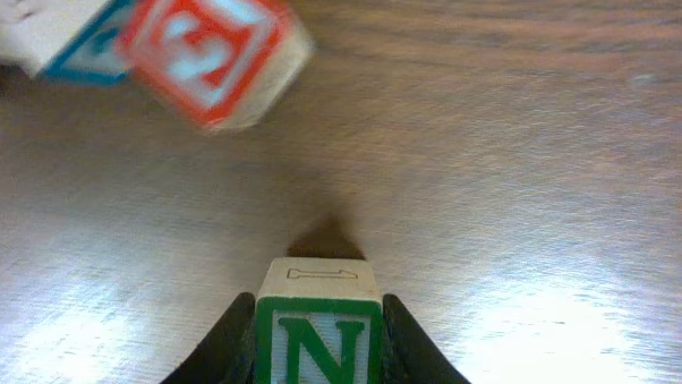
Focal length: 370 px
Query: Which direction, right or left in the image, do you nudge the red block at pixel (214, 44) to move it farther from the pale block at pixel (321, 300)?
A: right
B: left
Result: B
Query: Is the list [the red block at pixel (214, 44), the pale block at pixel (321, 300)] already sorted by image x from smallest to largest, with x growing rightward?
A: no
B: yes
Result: B
